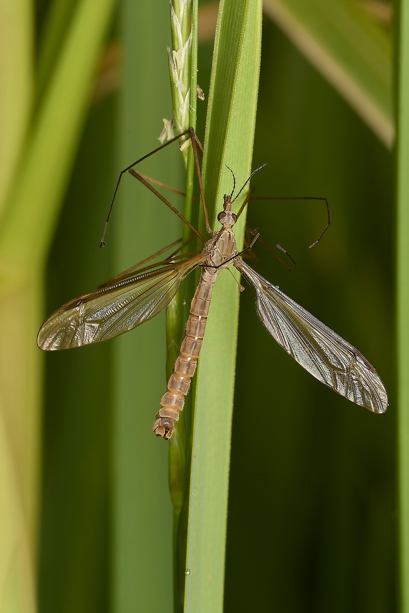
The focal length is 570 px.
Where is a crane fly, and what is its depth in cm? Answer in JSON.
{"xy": [164, 285], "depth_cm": 4.6}
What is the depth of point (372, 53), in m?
0.056
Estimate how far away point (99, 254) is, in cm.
6.0
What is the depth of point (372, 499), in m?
0.060
